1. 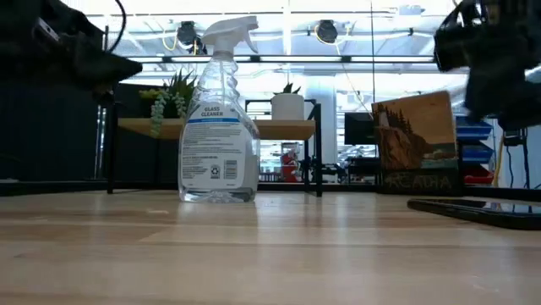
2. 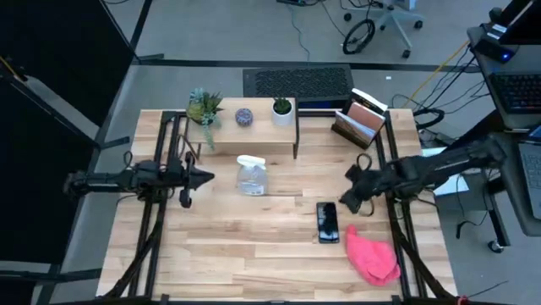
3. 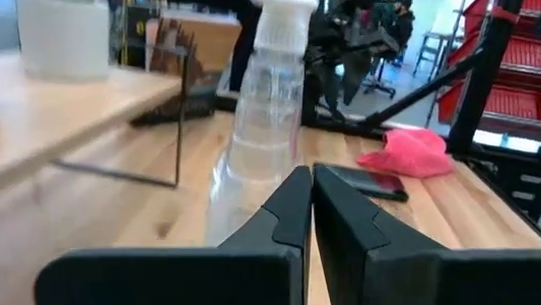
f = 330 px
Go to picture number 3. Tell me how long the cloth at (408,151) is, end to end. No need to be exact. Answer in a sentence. The longest side of the cloth at (408,151) is approximately 16 cm.
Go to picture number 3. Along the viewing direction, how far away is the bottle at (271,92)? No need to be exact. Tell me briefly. The camera depth at the bottle at (271,92) is 18 cm.
